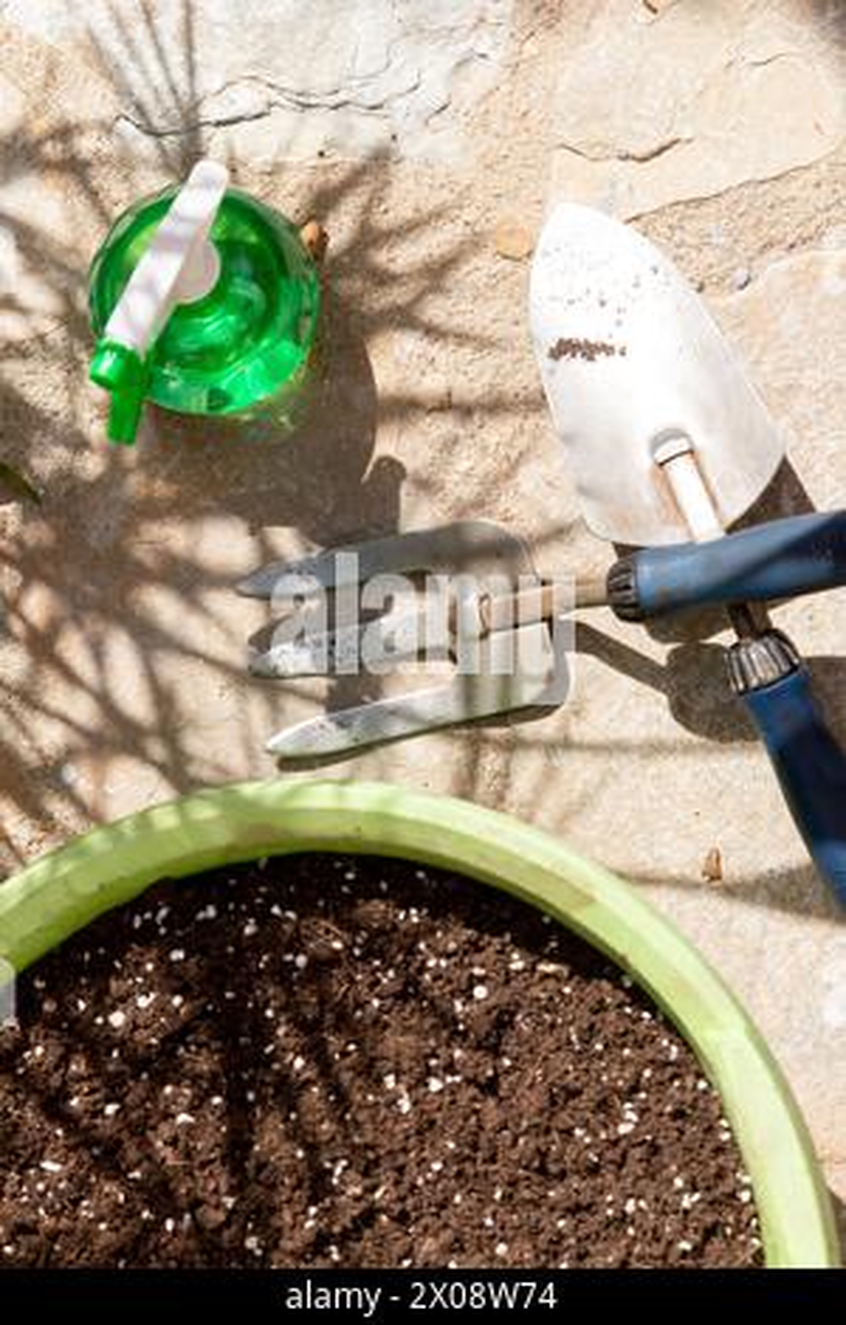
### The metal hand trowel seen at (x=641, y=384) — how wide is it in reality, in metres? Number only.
0.08

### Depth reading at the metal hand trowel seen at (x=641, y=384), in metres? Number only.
1.28

